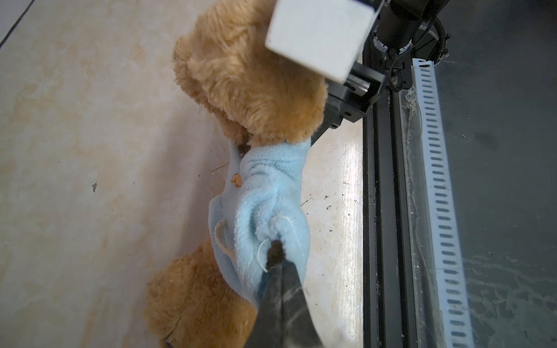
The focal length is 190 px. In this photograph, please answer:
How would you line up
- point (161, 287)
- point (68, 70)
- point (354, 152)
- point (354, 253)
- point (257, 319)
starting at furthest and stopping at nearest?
point (68, 70), point (354, 152), point (354, 253), point (161, 287), point (257, 319)

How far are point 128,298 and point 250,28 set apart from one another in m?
0.334

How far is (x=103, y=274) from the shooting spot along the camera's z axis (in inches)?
10.31

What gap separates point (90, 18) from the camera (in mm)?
403

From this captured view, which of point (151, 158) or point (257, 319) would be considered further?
point (151, 158)

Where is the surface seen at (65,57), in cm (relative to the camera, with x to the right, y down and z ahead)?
(-41.6, -19.3, 37.2)

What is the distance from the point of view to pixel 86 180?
0.300 metres

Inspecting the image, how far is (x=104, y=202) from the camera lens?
291 mm

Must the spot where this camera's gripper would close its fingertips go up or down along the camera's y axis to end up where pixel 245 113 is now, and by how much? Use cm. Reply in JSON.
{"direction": "up", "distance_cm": 7.4}

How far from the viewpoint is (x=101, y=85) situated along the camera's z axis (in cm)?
35.3

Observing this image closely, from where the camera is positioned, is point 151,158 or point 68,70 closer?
point 151,158

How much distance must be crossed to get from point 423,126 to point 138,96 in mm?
499

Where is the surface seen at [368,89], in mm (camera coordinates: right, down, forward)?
(63, -52, 141)

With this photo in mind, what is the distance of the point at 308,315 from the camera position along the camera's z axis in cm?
6.4

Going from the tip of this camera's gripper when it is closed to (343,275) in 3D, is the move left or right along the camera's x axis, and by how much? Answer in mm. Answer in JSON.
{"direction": "right", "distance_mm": 86}

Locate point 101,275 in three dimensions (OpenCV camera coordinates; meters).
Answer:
(-0.242, 0.139, 0.262)

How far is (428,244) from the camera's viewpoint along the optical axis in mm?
273

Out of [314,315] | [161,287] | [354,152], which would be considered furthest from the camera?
[354,152]

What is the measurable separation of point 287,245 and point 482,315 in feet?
1.091

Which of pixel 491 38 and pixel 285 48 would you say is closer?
pixel 285 48

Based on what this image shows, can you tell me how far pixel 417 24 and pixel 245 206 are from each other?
0.398 meters

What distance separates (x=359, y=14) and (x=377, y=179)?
0.285 metres

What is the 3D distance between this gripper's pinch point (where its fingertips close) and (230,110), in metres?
0.080

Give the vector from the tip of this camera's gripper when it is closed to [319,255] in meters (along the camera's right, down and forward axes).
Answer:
(0.054, 0.066, 0.178)

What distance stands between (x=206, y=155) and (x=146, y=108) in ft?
0.467

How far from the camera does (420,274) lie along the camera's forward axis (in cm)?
26.2

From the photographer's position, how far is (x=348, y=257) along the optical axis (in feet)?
0.890
